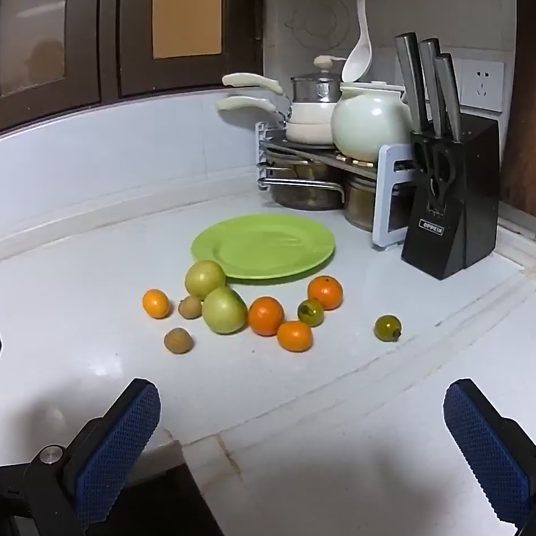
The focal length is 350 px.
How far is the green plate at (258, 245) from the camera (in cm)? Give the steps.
Physical size ~ 22.2 cm
Edge pixels: (191, 246), (334, 246)
Size in the image = 334 - 191 = 143 px
Distance from the camera = focal length * physical size / size in the image = 350 * 22.2 / 143 = 54.3 cm
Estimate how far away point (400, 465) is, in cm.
23.7
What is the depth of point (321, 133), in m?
0.627
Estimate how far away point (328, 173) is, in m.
0.663
